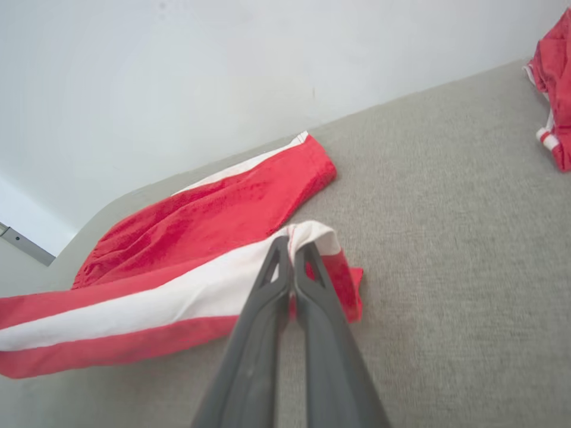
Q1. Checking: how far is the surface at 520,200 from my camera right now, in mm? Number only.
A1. 190

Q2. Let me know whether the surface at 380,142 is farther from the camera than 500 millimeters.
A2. no

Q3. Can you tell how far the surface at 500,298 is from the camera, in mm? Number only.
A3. 153

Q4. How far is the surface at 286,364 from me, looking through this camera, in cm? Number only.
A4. 18.7

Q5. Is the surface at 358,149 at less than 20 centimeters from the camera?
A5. no

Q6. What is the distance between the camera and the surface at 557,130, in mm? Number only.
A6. 197

